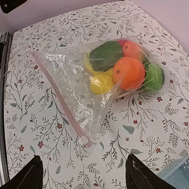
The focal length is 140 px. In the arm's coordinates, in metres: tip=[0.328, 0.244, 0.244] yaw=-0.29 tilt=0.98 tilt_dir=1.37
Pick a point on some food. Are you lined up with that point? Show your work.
Food: pixel (121, 69)
Going straight down, the gripper lands at: (97, 163)
Error right in the image ≈ 0.067 m
Error up in the image ≈ 0.178 m
Image right, in the arm's axes = (cos(yaw), sin(yaw)) = (cos(-0.29), sin(-0.29)) = (0.958, -0.286)
Image up, in the arm's axes = (-sin(yaw), cos(yaw)) = (0.286, 0.958)
Move = error right × image right + error up × image up = 0.067 × (0.958, -0.286) + 0.178 × (0.286, 0.958) = (0.115, 0.151) m
Goal = tip + move = (0.328, 0.244) + (0.115, 0.151) = (0.443, 0.395) m
Length of the move = √(0.115² + 0.151²) = 0.190 m
Lined up (within 0.02 m)? 0.190 ≥ 0.02, so no
